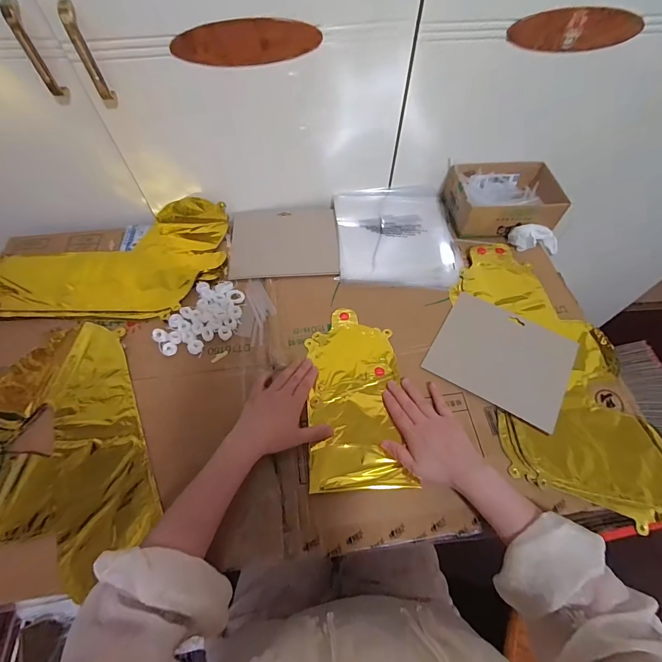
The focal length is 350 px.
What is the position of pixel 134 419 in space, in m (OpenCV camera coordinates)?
(-0.269, 0.121, 0.482)

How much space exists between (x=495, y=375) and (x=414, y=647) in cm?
41.9

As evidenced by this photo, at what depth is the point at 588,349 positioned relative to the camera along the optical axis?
1.806 feet

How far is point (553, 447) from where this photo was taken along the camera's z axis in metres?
0.476

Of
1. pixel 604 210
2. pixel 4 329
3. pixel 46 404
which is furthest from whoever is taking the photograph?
pixel 604 210

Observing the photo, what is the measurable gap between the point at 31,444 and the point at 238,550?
307 millimetres

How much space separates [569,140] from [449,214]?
75.8cm

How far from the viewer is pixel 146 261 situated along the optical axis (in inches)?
24.43

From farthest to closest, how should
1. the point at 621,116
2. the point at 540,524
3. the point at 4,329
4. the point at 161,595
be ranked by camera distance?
the point at 621,116 → the point at 4,329 → the point at 540,524 → the point at 161,595

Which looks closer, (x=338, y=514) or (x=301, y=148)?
(x=338, y=514)

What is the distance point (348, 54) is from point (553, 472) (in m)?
0.655

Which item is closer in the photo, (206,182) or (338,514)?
(338,514)

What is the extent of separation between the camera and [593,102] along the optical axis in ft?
3.358

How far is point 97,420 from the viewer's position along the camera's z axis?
47.5cm

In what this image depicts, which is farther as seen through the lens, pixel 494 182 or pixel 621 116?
pixel 621 116

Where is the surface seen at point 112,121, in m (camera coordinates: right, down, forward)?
(-0.333, -0.319, 0.536)

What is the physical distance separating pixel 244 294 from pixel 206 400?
0.185 meters

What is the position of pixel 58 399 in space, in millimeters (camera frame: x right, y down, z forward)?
(-378, 94, 488)

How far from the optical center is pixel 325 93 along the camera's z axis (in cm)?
56.6

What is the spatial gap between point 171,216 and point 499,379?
67.4cm

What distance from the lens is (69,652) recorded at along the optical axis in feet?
0.940

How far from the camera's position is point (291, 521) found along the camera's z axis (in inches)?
17.04

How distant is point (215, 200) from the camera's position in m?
0.652
